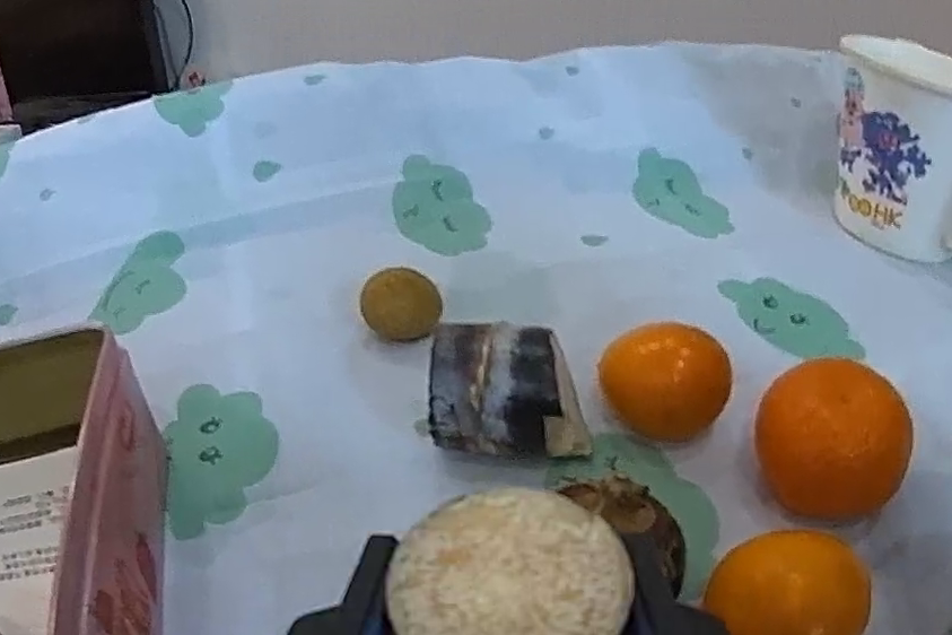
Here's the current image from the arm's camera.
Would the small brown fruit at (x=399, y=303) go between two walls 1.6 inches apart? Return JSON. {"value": true}
